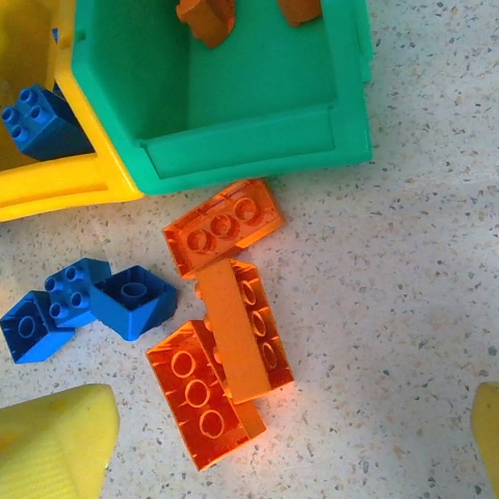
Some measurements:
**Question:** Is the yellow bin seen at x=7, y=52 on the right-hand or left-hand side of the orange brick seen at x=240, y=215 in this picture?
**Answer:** left

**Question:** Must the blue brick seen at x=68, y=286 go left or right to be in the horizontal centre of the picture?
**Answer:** right

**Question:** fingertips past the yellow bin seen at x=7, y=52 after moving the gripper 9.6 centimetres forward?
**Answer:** no

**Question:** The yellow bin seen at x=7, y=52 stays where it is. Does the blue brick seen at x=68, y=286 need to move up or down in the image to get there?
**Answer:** up

